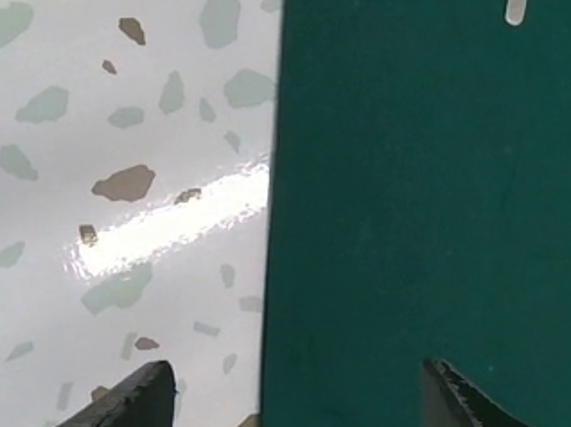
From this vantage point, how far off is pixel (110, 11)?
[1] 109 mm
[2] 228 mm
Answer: [2] 228 mm
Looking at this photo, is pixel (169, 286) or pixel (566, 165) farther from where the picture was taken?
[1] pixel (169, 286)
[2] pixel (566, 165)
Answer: [2] pixel (566, 165)
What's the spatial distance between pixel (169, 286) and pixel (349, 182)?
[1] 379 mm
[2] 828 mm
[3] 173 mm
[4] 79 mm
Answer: [4] 79 mm
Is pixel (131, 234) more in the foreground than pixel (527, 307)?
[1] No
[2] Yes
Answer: [2] Yes
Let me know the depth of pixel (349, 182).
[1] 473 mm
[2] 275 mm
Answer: [2] 275 mm
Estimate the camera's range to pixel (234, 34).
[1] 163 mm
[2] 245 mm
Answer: [2] 245 mm
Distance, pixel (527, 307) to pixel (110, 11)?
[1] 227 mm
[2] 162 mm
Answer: [1] 227 mm
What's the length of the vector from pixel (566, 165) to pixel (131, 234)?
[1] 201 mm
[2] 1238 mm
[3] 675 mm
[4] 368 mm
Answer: [1] 201 mm
